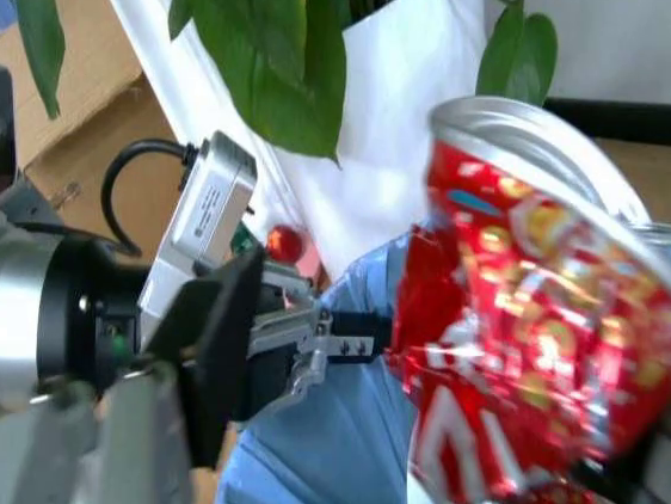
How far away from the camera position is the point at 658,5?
0.66 metres

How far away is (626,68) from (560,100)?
13.3 cm

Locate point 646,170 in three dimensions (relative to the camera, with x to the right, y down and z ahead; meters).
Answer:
(0.585, -0.116, 0.713)

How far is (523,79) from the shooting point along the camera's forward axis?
0.36 metres

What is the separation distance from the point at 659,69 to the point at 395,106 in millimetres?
568

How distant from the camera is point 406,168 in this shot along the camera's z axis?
0.55 meters

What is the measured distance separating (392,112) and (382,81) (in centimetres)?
4.5

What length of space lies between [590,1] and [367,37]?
22.15 inches

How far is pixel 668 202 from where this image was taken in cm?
65.8

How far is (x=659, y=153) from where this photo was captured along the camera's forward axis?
0.72 meters

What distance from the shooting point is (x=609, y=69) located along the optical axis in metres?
0.76

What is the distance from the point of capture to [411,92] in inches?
19.39

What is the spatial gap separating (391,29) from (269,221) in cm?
51.3

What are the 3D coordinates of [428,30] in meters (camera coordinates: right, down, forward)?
(0.108, -0.193, 0.454)

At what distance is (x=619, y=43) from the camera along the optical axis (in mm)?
723

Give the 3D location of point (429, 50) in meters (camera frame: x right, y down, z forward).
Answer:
(0.113, -0.182, 0.470)

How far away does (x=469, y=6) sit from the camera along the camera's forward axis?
1.551 feet

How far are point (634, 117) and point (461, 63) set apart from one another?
1.634 ft
